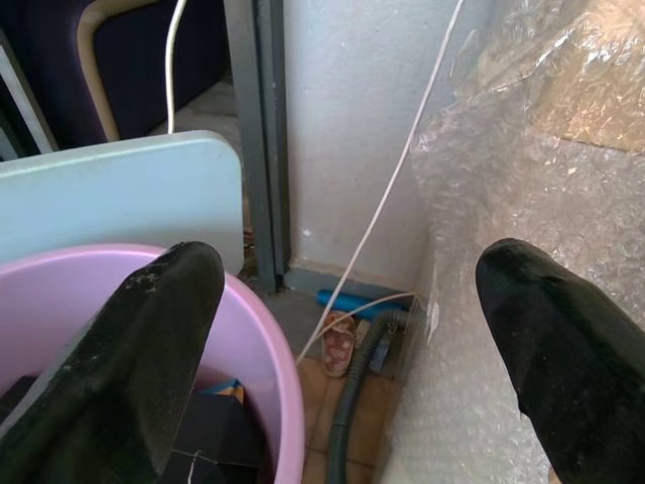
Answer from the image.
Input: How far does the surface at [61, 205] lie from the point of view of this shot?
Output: ~37.6 cm.
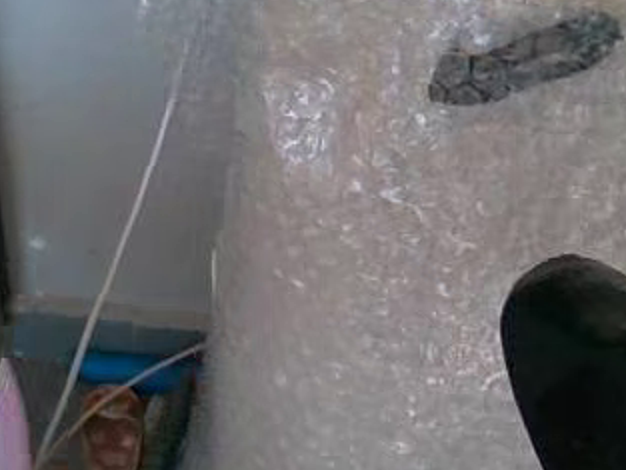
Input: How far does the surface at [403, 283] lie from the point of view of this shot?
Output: ~27.6 cm.
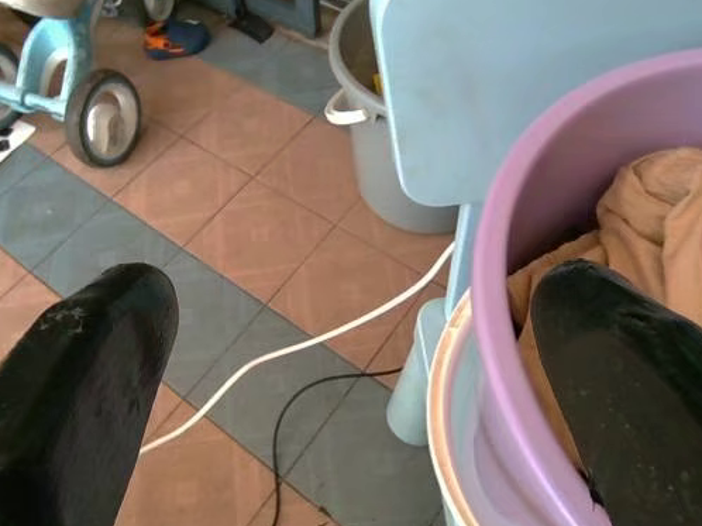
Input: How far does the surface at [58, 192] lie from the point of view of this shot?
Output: ~104.5 cm.
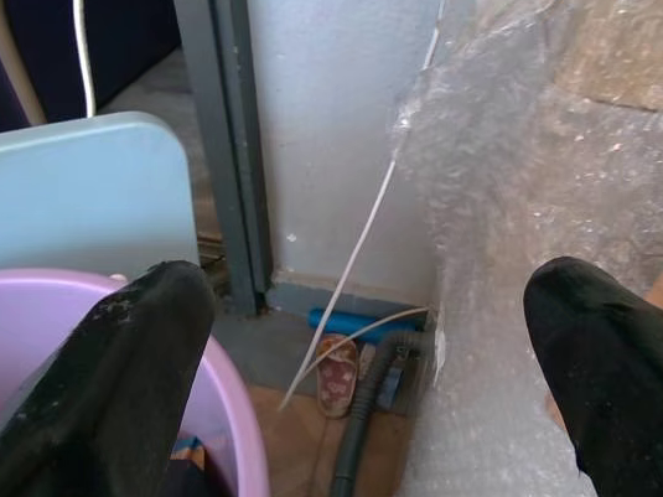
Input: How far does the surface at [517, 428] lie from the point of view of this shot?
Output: ~19.4 cm.
